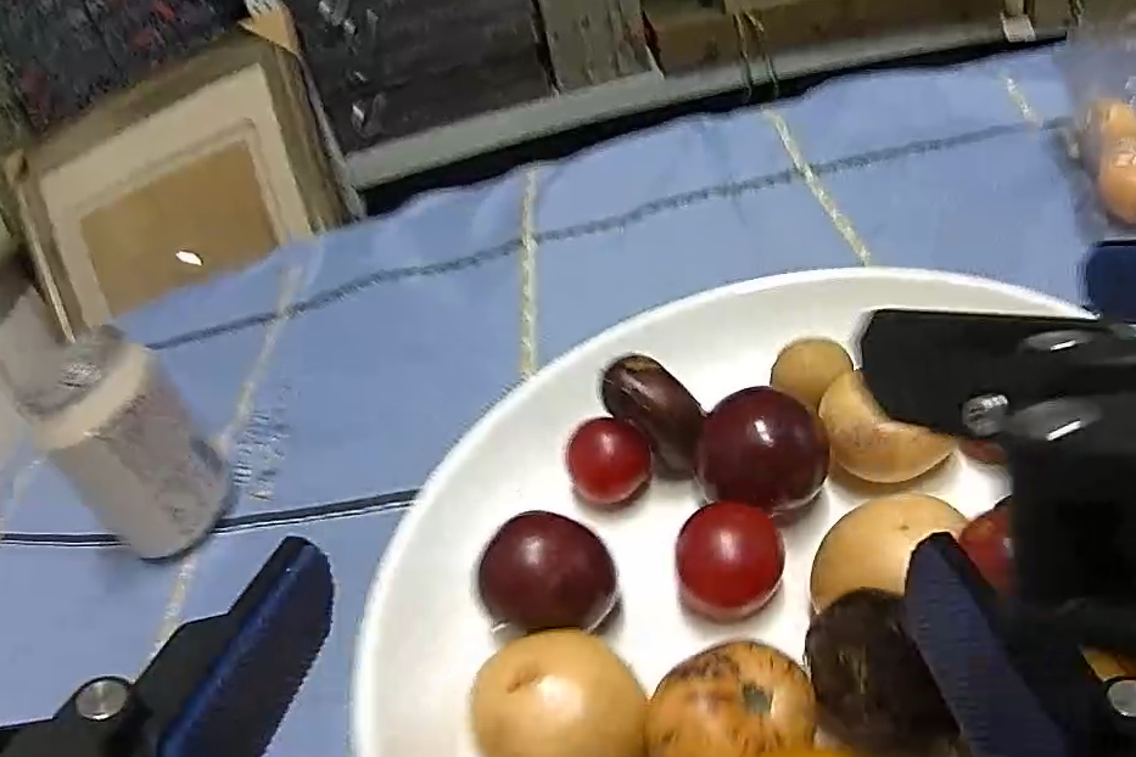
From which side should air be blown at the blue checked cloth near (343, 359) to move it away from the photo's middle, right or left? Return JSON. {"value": "right"}
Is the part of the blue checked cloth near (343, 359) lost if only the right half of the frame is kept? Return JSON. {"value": "yes"}
